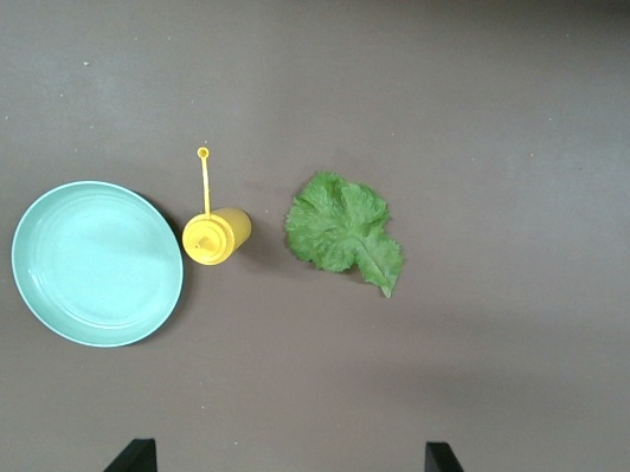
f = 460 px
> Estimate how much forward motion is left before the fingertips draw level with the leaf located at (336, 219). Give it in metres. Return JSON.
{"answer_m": 0.378}
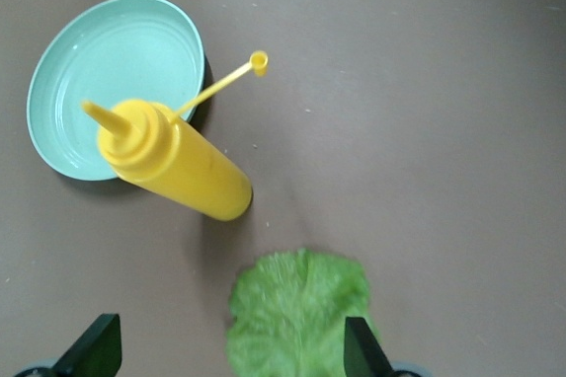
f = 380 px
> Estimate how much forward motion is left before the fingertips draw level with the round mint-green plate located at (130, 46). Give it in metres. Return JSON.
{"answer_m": 0.259}
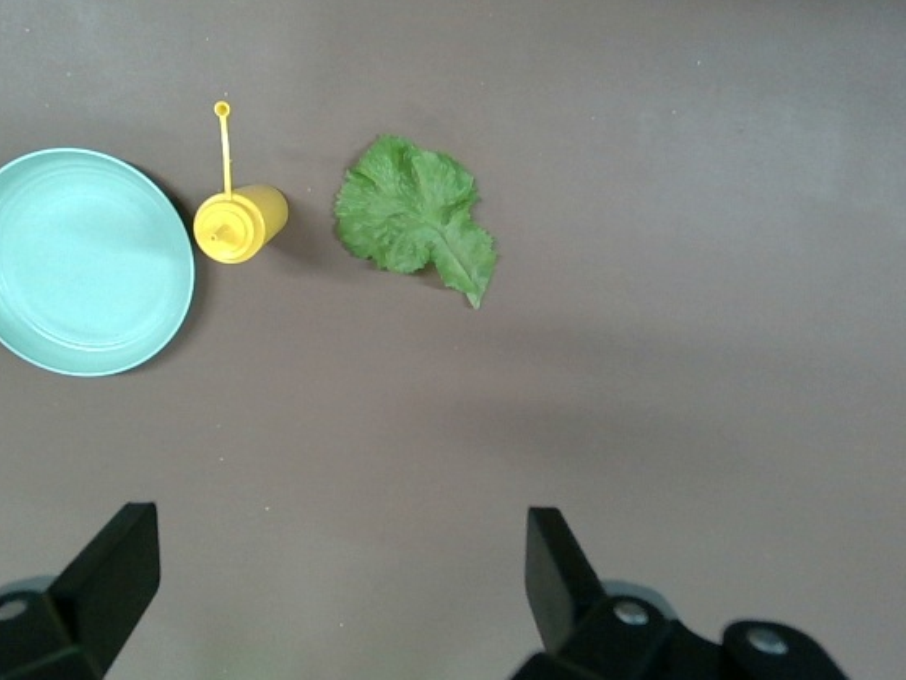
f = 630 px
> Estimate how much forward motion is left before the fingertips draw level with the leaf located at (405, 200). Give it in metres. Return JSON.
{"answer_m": 0.378}
